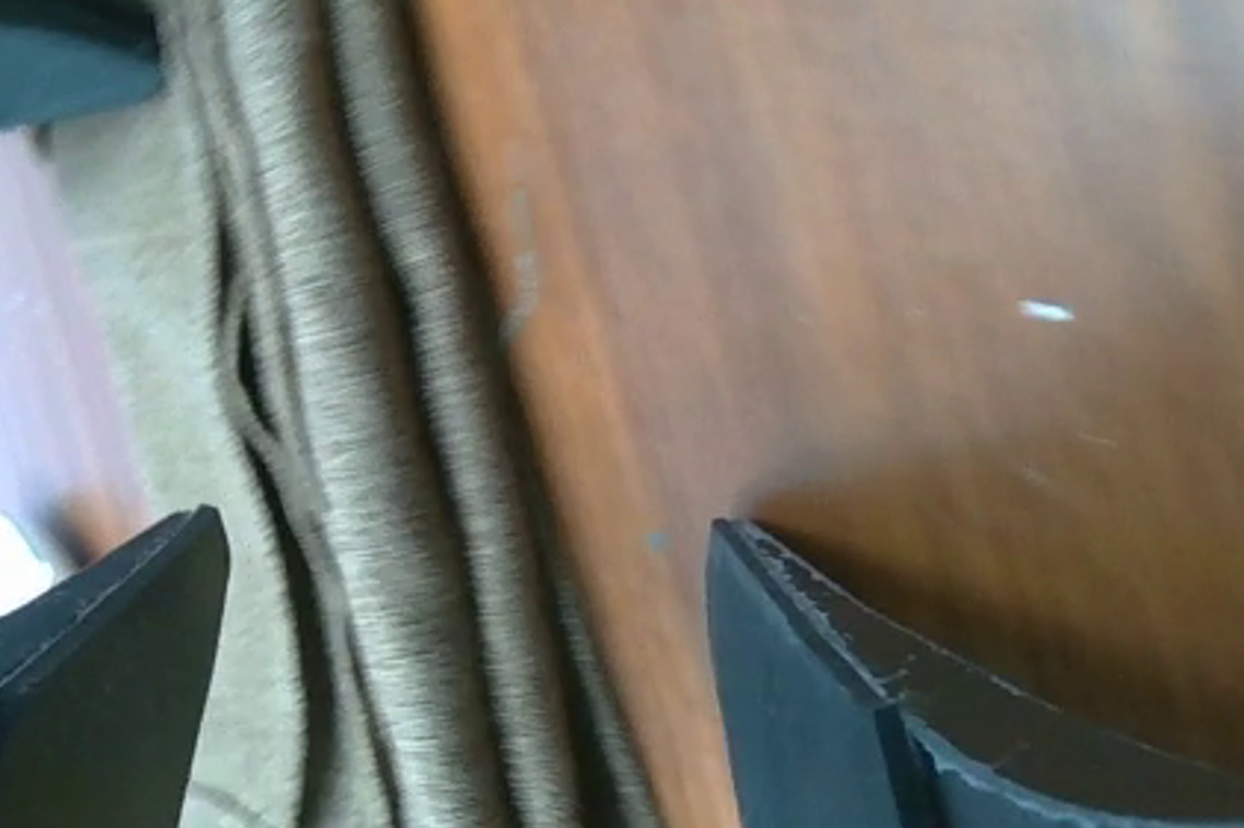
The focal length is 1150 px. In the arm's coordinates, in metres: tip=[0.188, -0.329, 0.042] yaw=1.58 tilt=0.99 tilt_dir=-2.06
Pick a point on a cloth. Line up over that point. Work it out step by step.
Cloth: at (328, 322)
Going straight down, the gripper lands at: (638, 474)
Offset right in the picture ≈ -0.046 m
Offset up in the picture ≈ 0.014 m
Picture right, in the arm's axes = (cos(yaw), sin(yaw)) = (cos(1.58), sin(1.58)) = (-0.009, 1.000)
Picture up, in the arm's axes = (-sin(yaw), cos(yaw)) = (-1.000, -0.009)
Move = offset right × picture right + offset up × picture up = -0.046 × (-0.009, 1.000) + 0.014 × (-1.000, -0.009) = (-0.014, -0.046) m
Target = tip + move = (0.188, -0.329) + (-0.014, -0.046) = (0.174, -0.375) m
Distance to move = √((-0.014)² + (-0.046)²) = 0.048 m
Already lined up (within 0.02 m)? 0.048 ≥ 0.02, so no
